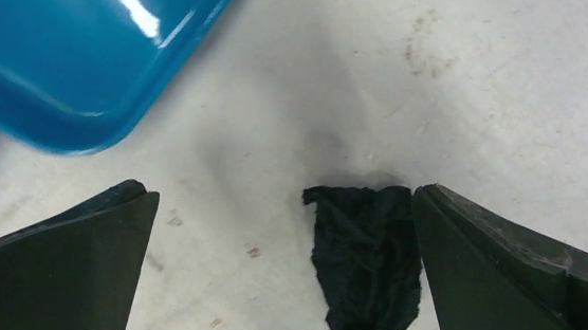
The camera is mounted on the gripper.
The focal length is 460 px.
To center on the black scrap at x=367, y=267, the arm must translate right.
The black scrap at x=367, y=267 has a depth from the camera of 19.0 cm.
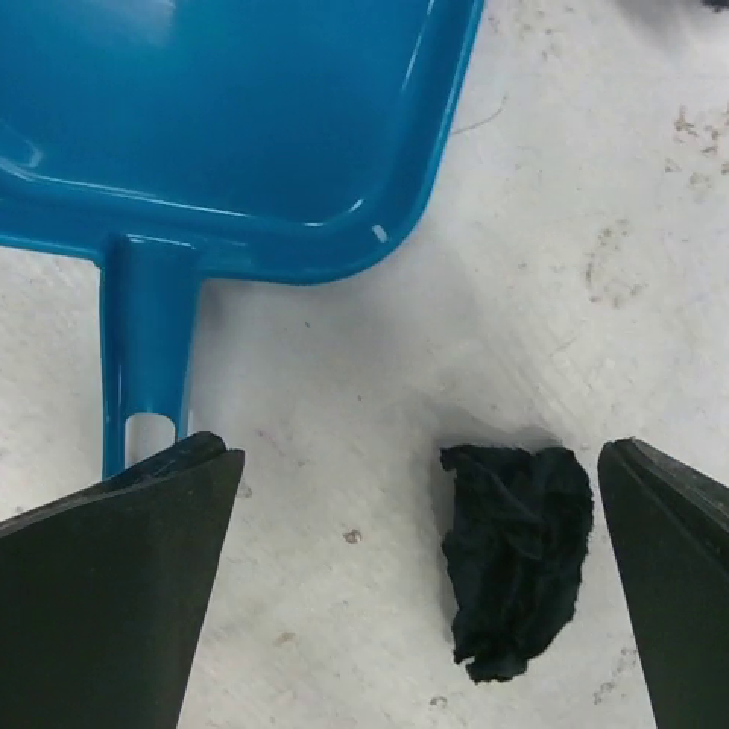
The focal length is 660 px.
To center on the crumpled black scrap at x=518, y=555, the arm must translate right.
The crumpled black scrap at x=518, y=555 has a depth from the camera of 20.4 cm.
